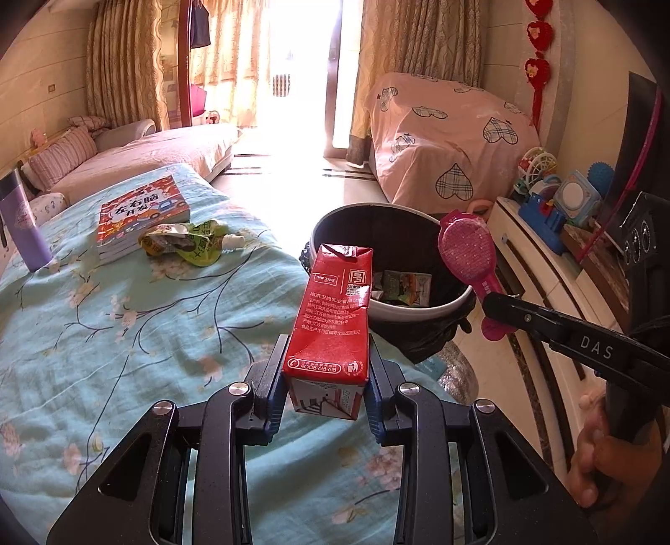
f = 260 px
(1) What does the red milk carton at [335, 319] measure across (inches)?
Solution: Just about 1.2 inches.
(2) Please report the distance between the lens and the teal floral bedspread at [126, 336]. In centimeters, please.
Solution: About 20.3 centimeters.
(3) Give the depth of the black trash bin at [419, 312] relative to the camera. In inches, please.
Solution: Roughly 8.5 inches.
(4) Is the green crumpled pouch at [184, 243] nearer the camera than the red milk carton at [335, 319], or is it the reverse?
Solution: The red milk carton sits closer.
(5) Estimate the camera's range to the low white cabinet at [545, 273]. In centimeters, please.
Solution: Looks like 70.0 centimeters.
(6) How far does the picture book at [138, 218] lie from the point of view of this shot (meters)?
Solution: 0.310 meters from the camera.
